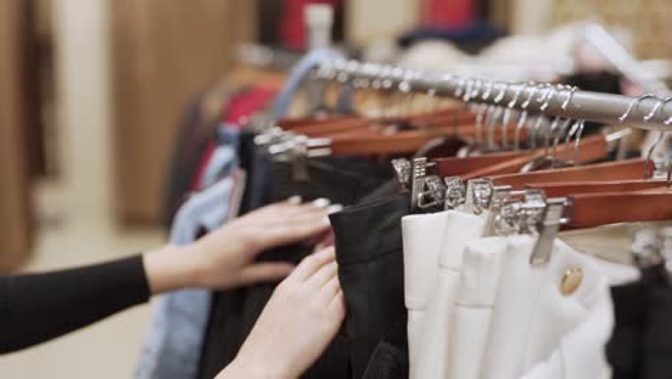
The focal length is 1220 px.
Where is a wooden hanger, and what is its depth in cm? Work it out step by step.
Position in the image: (398, 141)
Edges: (329, 147), (514, 131)
Apparent span = sqrt((514 - 329)**2 + (147 - 131)**2) = 186 px
Real span ~ 20.2 cm
Depth = focal length * real span / apparent span = 1220 * 20.2 / 186 = 132.5 cm
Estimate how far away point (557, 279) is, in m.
1.002
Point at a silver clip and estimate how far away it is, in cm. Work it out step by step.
Position in the image: (549, 228)
Edges: (536, 264), (560, 198)
Apparent span = sqrt((560 - 536)**2 + (264 - 198)**2) = 70 px
Real span ~ 5.6 cm
Depth = focal length * real span / apparent span = 1220 * 5.6 / 70 = 97.6 cm
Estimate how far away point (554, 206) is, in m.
0.983
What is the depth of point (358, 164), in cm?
131.8
